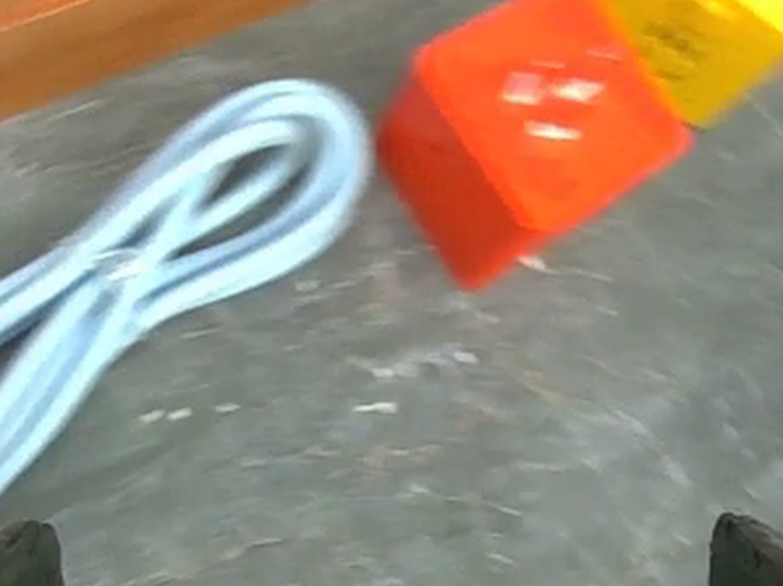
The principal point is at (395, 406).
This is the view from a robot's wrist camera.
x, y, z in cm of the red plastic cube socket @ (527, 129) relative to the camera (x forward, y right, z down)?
[30.6, 3.6, -7.5]
